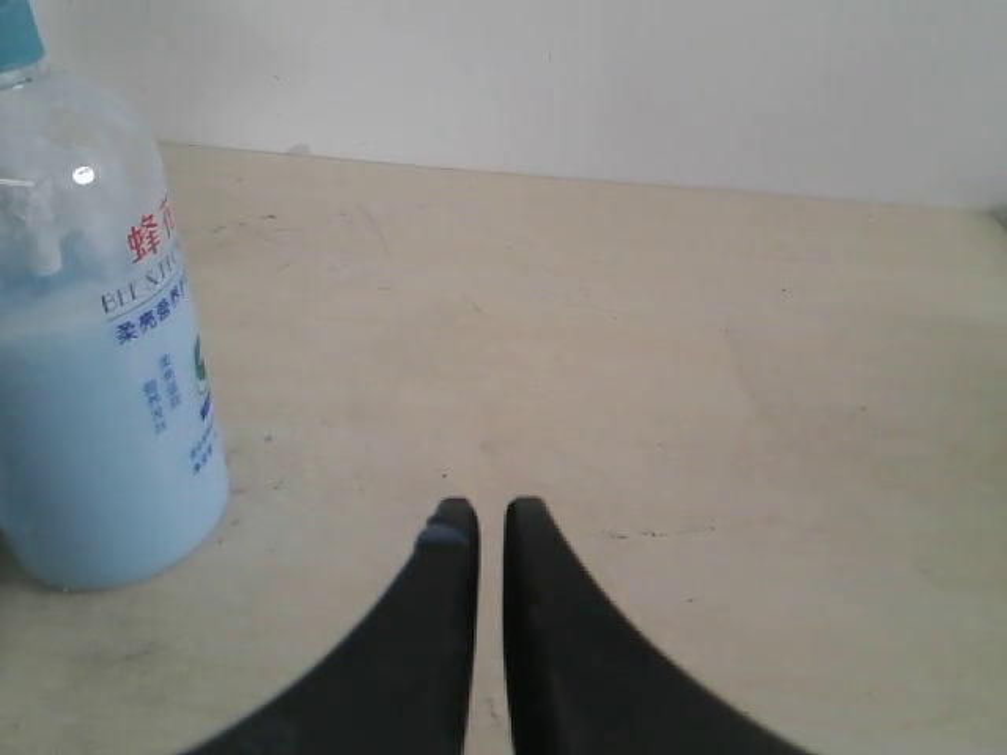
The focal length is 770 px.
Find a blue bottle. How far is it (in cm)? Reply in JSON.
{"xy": [114, 471], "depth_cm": 26.9}
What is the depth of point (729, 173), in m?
0.601
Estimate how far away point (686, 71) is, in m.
0.556
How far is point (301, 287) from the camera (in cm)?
47.8
